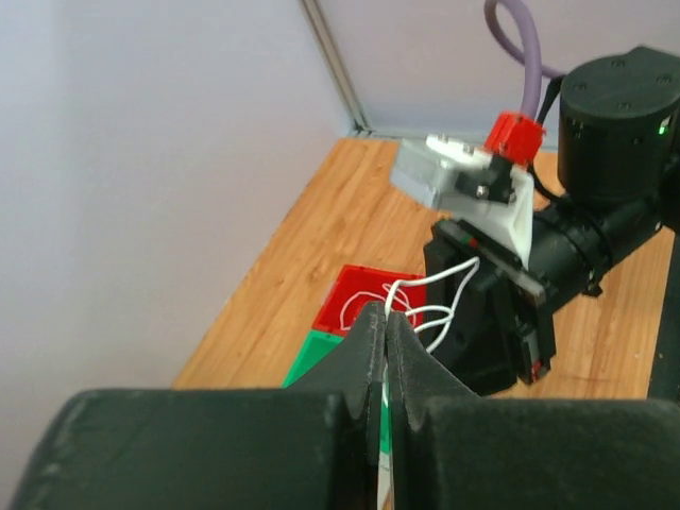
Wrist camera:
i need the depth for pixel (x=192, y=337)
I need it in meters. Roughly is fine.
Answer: 0.85 meters.
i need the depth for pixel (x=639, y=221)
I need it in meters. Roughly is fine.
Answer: 0.26 meters.
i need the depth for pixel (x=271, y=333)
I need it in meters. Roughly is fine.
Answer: 0.81 meters.
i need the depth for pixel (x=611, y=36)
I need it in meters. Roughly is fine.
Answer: 0.68 meters.
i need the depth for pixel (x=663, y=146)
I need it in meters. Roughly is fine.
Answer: 0.21 meters.
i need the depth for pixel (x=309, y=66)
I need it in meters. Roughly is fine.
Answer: 0.97 meters.
